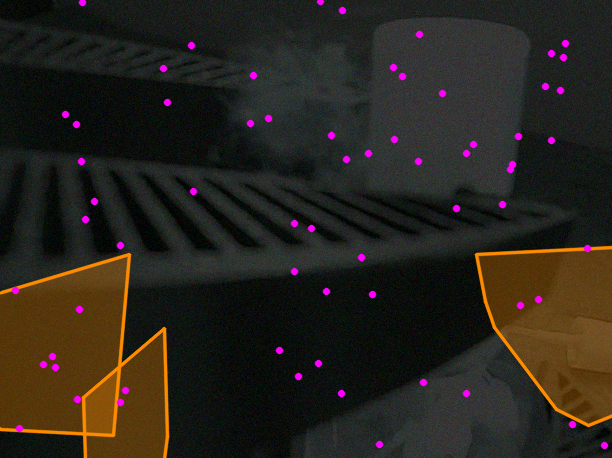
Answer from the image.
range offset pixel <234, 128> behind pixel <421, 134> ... 2.3 cm
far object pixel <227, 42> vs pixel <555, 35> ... pixel <227, 42>
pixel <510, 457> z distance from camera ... 9.4 cm
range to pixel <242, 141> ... 9.1 cm
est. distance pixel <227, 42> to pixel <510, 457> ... 54.5 cm
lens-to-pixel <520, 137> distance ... 44.0 cm
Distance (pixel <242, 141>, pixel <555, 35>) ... 38.3 cm
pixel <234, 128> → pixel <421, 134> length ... 3.3 cm
